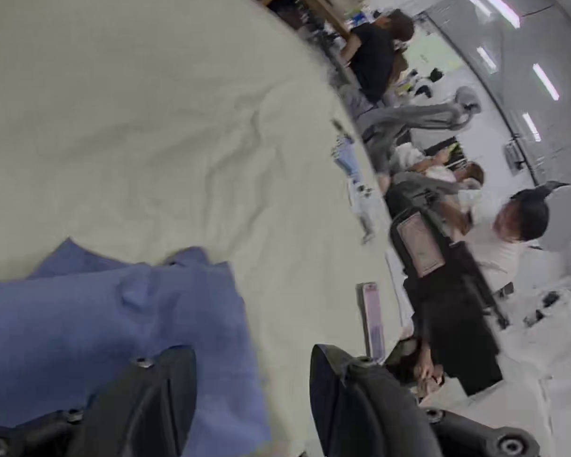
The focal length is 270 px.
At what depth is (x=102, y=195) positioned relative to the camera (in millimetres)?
181

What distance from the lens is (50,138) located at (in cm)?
15.1

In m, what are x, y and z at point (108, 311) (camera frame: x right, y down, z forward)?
(-0.112, 0.054, 0.141)

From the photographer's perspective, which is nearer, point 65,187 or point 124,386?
point 124,386

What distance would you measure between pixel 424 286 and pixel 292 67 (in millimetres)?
693

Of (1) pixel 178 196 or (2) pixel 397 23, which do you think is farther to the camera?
(2) pixel 397 23

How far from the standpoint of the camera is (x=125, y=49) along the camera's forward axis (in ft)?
0.769

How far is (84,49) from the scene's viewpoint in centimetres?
18.9

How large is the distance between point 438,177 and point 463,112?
621mm

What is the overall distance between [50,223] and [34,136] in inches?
3.04

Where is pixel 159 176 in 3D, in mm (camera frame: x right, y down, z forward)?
(-118, -50, 232)

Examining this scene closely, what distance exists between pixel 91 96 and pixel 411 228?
0.973 feet

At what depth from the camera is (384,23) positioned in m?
1.171

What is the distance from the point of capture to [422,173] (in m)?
1.696

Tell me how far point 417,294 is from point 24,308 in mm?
239

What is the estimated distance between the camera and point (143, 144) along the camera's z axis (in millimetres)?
226

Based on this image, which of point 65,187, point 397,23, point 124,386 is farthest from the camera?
point 397,23

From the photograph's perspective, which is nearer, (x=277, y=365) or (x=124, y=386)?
(x=124, y=386)

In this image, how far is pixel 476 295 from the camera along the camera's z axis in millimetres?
129

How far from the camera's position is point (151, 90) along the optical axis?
0.823ft

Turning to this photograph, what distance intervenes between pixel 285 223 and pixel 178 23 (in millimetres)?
374

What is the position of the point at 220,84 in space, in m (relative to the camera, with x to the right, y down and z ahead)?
(-0.093, -0.217, 0.358)

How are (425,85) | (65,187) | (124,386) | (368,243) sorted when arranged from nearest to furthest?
1. (124,386)
2. (65,187)
3. (368,243)
4. (425,85)
